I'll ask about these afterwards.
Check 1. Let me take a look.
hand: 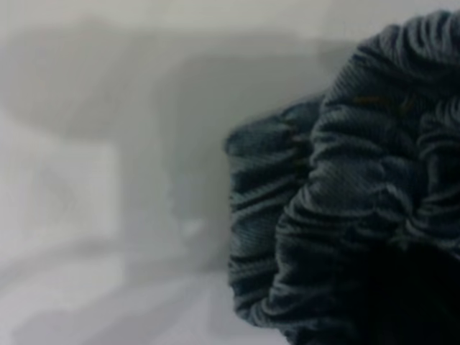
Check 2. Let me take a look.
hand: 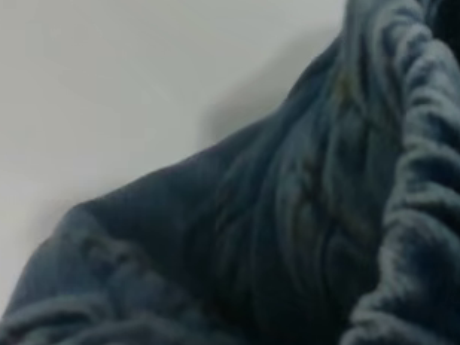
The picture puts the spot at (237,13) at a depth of 439 millimeters.
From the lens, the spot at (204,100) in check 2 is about 427 millimeters away.
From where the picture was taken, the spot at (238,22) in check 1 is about 227 millimeters away.
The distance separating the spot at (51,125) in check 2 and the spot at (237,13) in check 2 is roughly 101 millimeters.
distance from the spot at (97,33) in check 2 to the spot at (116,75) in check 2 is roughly 24 millimeters
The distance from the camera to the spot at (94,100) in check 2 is 430 millimeters.
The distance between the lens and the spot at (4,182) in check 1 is 204 millimeters.
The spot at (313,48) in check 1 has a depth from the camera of 234 millimeters.
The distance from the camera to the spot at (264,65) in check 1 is 229 millimeters.
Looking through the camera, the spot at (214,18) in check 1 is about 225 millimeters away.
